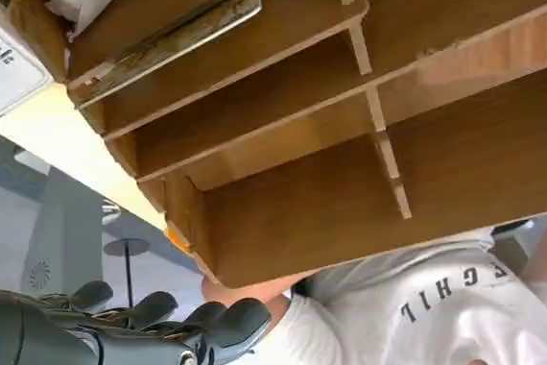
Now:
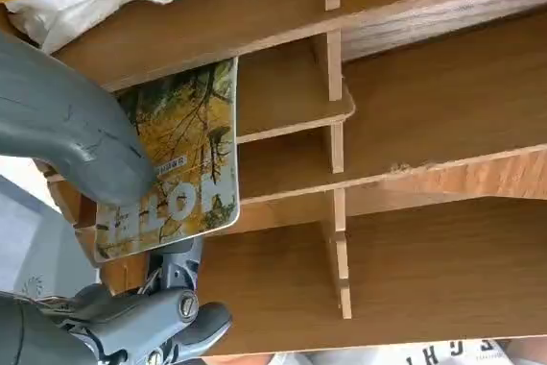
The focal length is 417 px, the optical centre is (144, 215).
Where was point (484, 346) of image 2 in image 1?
[497, 273]
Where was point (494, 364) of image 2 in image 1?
[508, 290]
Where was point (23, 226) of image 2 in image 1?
[23, 215]
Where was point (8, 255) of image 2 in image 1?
[11, 247]
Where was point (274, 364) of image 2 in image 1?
[290, 313]
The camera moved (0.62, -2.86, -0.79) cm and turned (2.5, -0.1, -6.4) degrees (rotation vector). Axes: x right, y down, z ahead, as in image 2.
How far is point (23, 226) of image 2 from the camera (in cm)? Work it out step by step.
Same point in image 1: (23, 215)
Lens distortion: small
Without the rotation = (23, 215) rotated by (-2.5, 0.1, 6.4) degrees = (23, 220)
Shift in y = 220 − 226 = -6 px, too small to triangulate
Depth by eye ≈ 207.9 cm
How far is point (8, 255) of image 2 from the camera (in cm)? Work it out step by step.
Same point in image 1: (11, 247)
Lens distortion: small
Without the rotation = (11, 247) rotated by (-2.5, 0.1, 6.4) degrees = (8, 250)
Shift in y = 250 − 255 = -5 px, too small to triangulate
Depth by eye ≈ 242.1 cm
